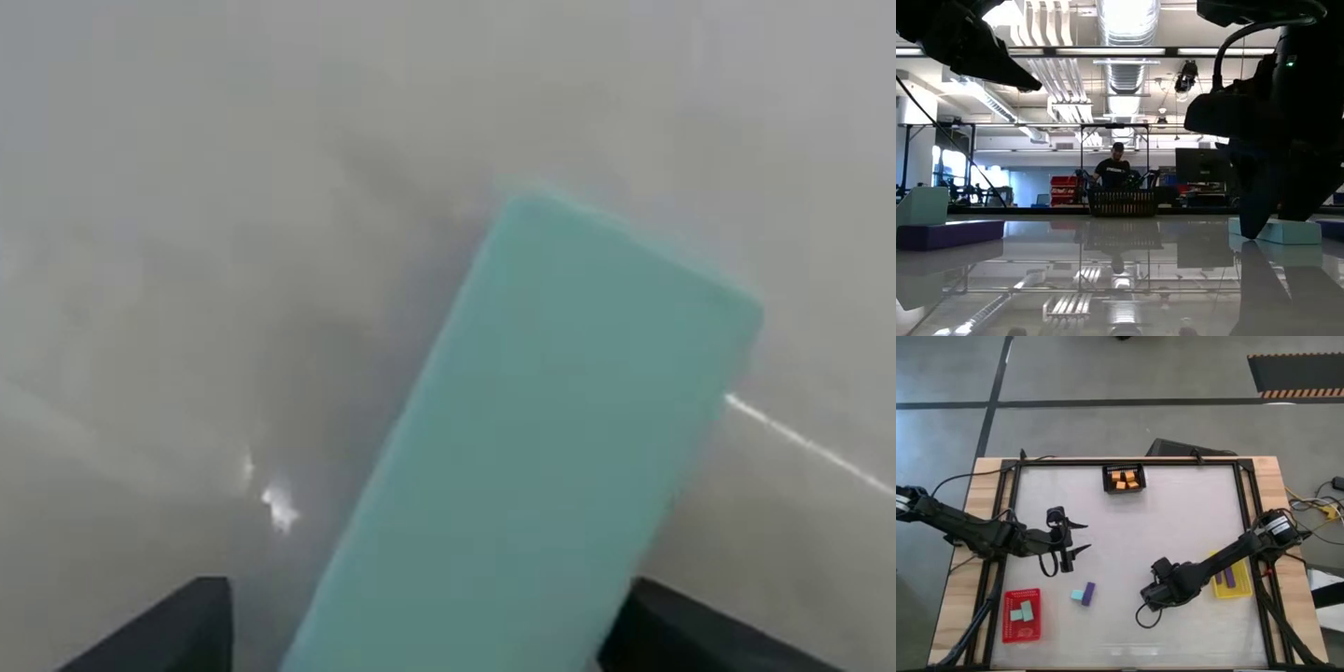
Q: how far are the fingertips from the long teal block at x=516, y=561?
~2.2 cm
